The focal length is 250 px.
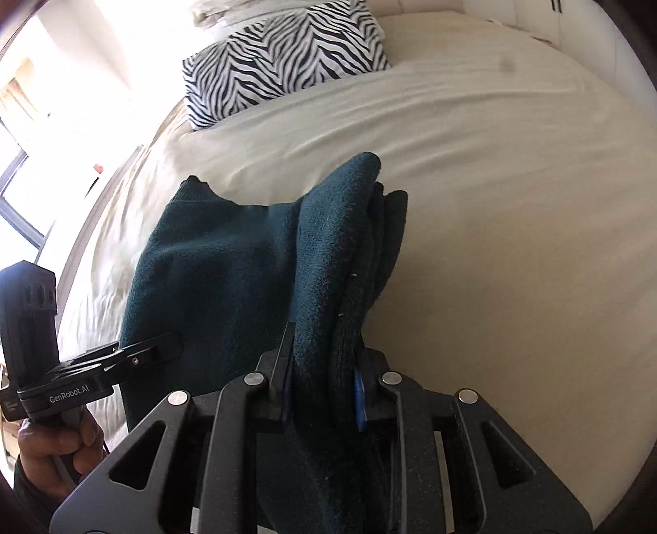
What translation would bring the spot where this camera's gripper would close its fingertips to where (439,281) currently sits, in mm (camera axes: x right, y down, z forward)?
(90, -25, 56)

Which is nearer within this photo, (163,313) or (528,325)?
(528,325)

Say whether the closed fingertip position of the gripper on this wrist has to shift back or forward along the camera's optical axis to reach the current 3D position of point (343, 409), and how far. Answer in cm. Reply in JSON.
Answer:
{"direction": "back", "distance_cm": 4.6}

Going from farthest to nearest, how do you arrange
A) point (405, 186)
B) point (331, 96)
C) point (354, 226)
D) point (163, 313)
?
1. point (331, 96)
2. point (405, 186)
3. point (163, 313)
4. point (354, 226)

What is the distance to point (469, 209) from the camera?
205 mm

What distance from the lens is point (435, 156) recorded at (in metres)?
0.25

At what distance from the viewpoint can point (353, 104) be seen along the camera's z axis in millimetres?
373

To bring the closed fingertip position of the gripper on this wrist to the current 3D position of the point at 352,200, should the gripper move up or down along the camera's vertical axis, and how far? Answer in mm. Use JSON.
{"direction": "up", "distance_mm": 66}

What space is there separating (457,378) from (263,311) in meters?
0.14

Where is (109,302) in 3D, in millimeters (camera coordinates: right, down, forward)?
(-402, 68, 349)

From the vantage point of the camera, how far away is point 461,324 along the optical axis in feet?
0.54

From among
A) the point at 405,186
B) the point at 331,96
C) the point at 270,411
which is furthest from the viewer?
the point at 331,96

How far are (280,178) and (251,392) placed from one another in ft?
0.99

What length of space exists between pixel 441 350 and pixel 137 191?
2.573 feet

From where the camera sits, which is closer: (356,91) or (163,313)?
(163,313)

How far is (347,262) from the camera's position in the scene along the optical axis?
10.1 centimetres

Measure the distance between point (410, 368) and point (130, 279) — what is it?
44.8 cm

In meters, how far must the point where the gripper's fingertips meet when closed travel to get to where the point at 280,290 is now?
0.06

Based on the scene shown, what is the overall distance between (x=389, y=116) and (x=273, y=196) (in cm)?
20.6

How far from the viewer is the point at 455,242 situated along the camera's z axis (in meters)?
0.20

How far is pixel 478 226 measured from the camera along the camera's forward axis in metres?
0.19

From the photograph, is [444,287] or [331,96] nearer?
[444,287]

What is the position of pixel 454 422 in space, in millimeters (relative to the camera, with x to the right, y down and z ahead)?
(39, 46, 58)

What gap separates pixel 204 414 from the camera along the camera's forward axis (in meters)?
0.06

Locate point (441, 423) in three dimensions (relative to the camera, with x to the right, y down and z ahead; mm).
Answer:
(36, 47, 60)

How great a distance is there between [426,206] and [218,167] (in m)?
0.37

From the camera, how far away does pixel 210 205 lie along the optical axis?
24.5cm
